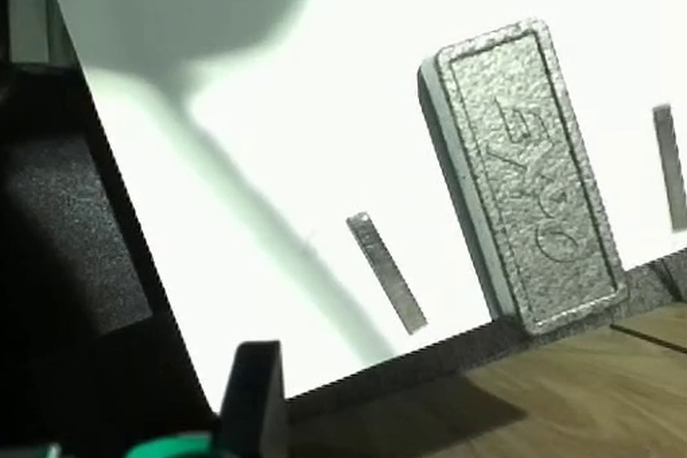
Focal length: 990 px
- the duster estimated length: 12.9 cm.
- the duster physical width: 6.1 cm.
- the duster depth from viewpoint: 42.8 cm.
